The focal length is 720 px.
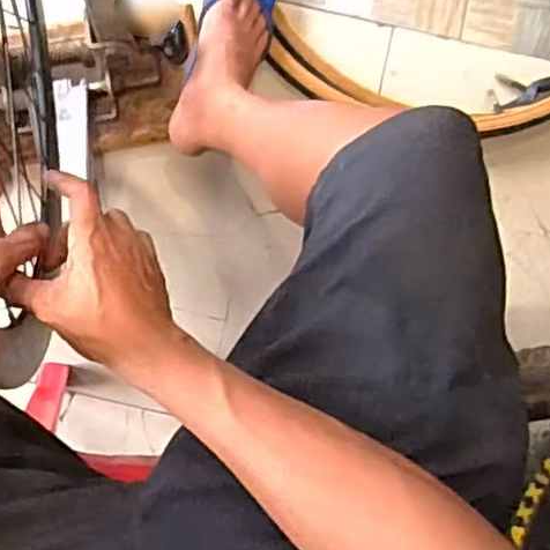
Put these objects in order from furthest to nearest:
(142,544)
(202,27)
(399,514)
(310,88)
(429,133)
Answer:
(310,88)
(202,27)
(429,133)
(142,544)
(399,514)

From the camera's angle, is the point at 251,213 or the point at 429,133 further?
the point at 251,213

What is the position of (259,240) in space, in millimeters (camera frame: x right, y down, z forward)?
(-24, -49, 1006)

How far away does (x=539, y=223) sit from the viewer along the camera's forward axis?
1.060 metres

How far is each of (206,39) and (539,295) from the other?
0.577 m

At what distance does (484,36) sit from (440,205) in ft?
2.106

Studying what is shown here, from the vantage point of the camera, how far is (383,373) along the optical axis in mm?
482

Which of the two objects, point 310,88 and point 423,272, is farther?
point 310,88

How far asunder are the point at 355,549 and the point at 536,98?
2.654 ft

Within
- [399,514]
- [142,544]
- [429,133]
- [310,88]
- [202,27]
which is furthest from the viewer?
[310,88]

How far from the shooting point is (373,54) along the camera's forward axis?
1028 millimetres

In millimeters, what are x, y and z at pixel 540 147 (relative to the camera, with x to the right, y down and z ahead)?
(369, -184, 1056)

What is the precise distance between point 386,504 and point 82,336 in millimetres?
210

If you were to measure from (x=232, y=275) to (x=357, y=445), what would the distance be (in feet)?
1.963

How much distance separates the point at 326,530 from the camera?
418mm

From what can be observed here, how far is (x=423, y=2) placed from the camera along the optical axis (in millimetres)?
1032

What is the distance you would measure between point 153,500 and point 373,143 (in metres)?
0.291

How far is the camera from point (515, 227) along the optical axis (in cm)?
106.0

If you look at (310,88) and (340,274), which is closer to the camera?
(340,274)

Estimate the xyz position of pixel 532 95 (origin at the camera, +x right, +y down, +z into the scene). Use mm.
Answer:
(356, -255, 1040)

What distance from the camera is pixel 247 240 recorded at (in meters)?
1.005

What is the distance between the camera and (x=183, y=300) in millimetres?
1004

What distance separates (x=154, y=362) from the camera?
45.0 centimetres
